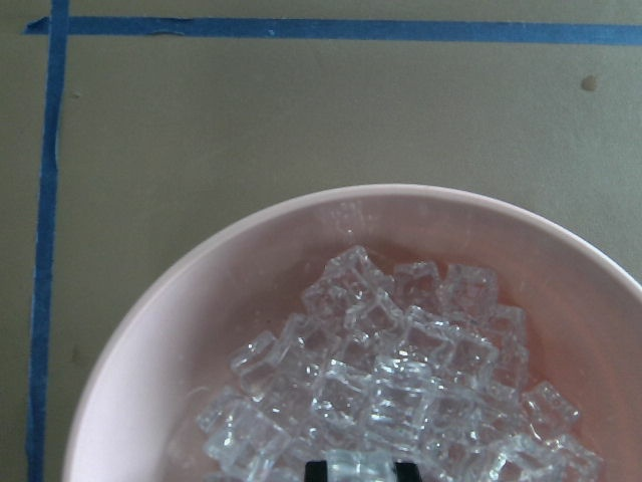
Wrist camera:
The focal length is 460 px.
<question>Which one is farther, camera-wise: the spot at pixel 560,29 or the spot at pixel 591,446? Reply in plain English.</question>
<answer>The spot at pixel 560,29 is more distant.</answer>
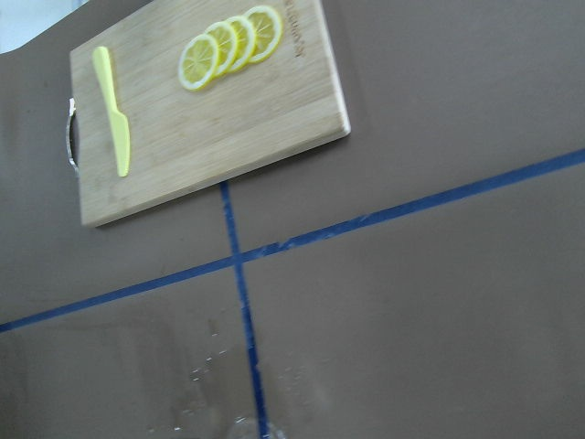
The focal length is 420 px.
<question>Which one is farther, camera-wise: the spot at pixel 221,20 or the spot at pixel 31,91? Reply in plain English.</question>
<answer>The spot at pixel 31,91 is more distant.</answer>
